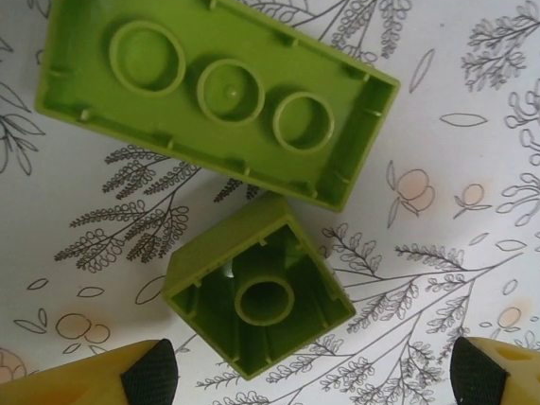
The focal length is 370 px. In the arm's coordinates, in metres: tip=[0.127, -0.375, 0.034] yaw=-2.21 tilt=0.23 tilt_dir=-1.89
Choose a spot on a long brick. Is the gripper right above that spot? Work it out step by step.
Long brick: at (217, 97)
Spot straight below the gripper: (297, 310)
Offset right in the picture ≈ -0.017 m
Offset up in the picture ≈ 0.063 m
Picture right, in the arm's axes = (cos(yaw), sin(yaw)) = (cos(-2.21), sin(-2.21)) = (-0.597, -0.803)
Picture up, in the arm's axes = (-sin(yaw), cos(yaw)) = (0.803, -0.597)
Move = offset right × picture right + offset up × picture up = -0.017 × (-0.597, -0.803) + 0.063 × (0.803, -0.597) = (0.061, -0.024) m
Goal = tip + move = (0.127, -0.375) + (0.061, -0.024) = (0.188, -0.399) m
Length of the move = √(0.061² + (-0.024)²) = 0.066 m
Lined up (within 0.02 m)? 0.066 ≥ 0.02, so no
